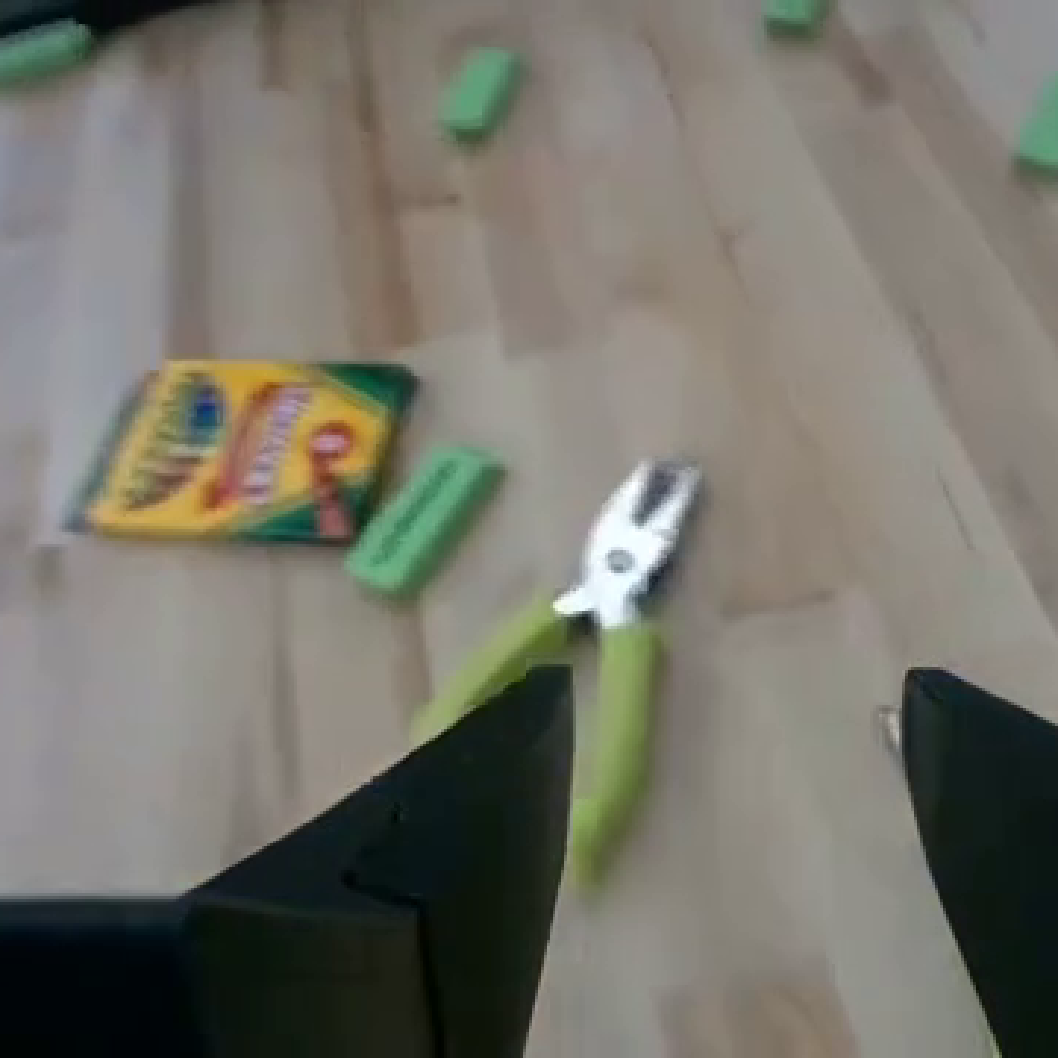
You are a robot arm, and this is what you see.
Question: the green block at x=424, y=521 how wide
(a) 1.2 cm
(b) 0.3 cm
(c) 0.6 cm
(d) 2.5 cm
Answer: d

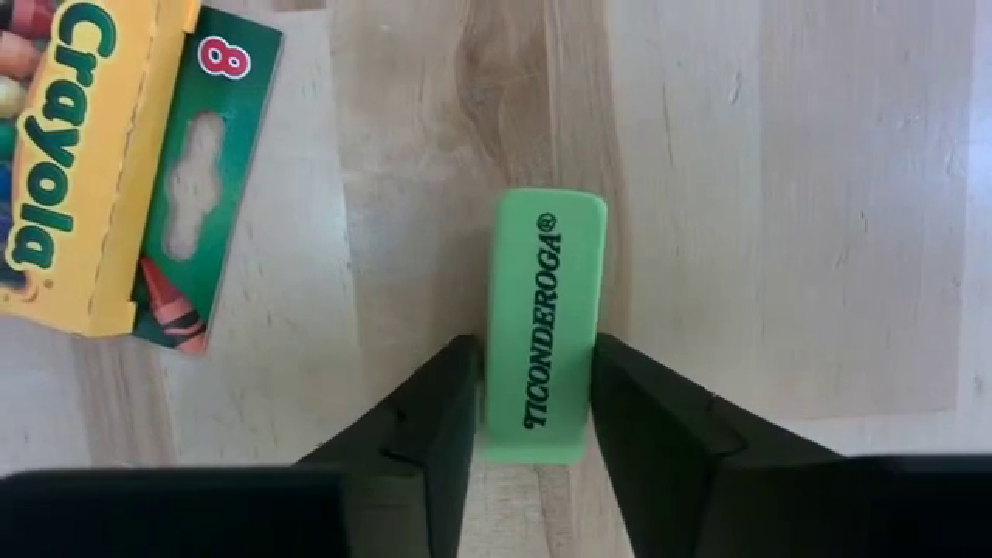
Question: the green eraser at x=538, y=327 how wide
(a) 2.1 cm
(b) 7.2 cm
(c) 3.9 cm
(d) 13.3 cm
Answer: a

